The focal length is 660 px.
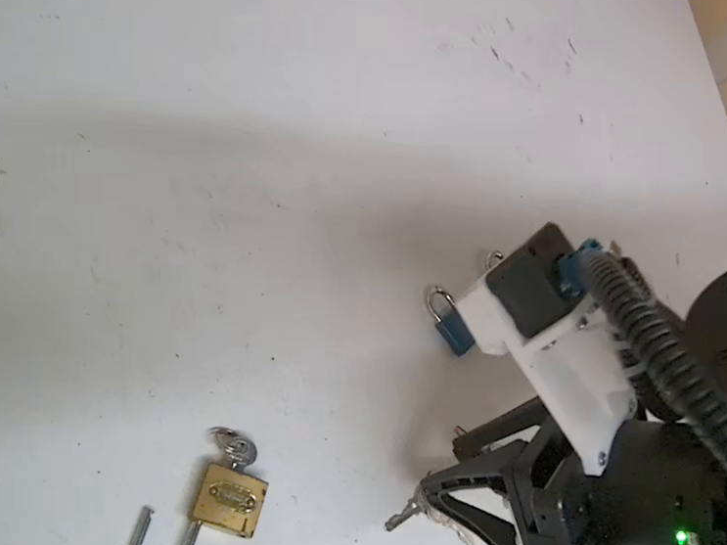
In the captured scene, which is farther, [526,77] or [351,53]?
[526,77]

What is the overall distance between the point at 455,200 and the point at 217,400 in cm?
21.2

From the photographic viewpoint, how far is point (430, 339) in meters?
0.404

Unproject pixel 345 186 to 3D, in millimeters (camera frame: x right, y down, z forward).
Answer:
(-7, -46, 417)

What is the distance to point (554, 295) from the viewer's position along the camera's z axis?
0.819 ft

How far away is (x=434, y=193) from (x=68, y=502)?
0.904ft

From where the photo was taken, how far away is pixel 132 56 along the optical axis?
0.384m

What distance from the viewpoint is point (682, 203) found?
23.10 inches

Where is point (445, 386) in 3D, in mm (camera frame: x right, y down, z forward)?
(52, 67, 395)

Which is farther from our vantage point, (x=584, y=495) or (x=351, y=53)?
(x=351, y=53)

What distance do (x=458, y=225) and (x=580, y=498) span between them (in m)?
0.232

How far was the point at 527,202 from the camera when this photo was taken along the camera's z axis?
489mm

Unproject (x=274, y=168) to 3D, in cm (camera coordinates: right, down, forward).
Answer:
(-4.7, -5.2, 39.8)

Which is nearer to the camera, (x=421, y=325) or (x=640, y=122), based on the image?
(x=421, y=325)

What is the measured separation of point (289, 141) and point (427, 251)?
0.340 feet

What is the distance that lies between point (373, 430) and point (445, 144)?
0.666 ft

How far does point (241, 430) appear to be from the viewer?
33.2 cm

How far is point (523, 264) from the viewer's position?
25.4 centimetres

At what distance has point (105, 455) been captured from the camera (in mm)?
301

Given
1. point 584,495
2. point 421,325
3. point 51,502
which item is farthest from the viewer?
point 421,325

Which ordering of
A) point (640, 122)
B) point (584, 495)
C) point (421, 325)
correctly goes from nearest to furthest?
point (584, 495) < point (421, 325) < point (640, 122)

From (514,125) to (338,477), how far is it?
296 mm

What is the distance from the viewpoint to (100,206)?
34.4 centimetres
